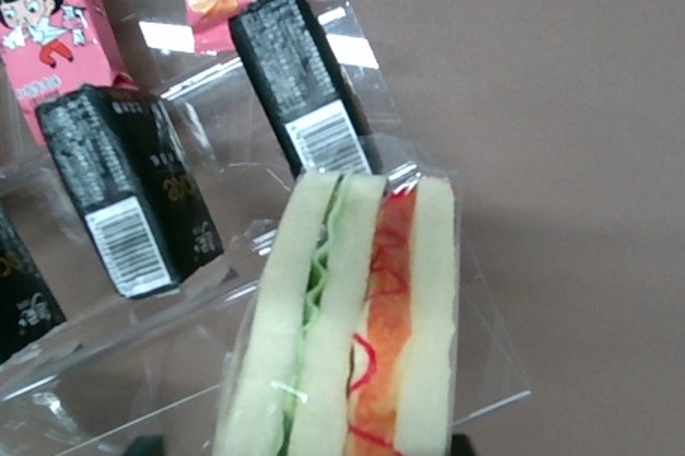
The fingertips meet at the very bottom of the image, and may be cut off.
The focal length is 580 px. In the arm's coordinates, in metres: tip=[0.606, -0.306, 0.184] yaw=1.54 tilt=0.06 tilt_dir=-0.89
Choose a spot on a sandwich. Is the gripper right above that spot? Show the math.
Sandwich: pixel (345, 387)
Spot straight below the gripper: (307, 449)
Gap right in the image ≈ 0.011 m
Gap up in the image ≈ 0.022 m
Image right, in the arm's axes = (cos(yaw), sin(yaw)) = (cos(1.54), sin(1.54)) = (0.031, 1.000)
Image up, in the arm's axes = (-sin(yaw), cos(yaw)) = (-1.000, 0.031)
Move = gap right × image right + gap up × image up = 0.011 × (0.031, 1.000) + 0.022 × (-1.000, 0.031) = (-0.022, 0.012) m
Target = tip + move = (0.606, -0.306) + (-0.022, 0.012) = (0.584, -0.294) m
Length of the move = √((-0.022)² + 0.012²) = 0.025 m
Lined up (within 0.02 m)? 0.025 ≥ 0.02, so no
